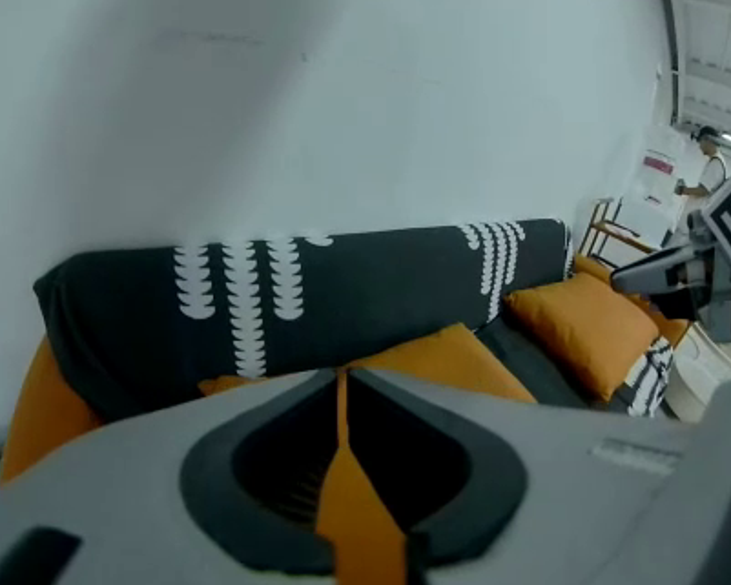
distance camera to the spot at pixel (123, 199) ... 25.7 centimetres
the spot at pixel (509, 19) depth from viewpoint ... 38.3 centimetres
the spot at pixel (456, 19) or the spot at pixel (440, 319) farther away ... the spot at pixel (440, 319)
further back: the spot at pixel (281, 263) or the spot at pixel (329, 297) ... the spot at pixel (329, 297)
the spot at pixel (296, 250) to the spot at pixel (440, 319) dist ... 37.6 centimetres
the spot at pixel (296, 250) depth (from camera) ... 40.0 centimetres
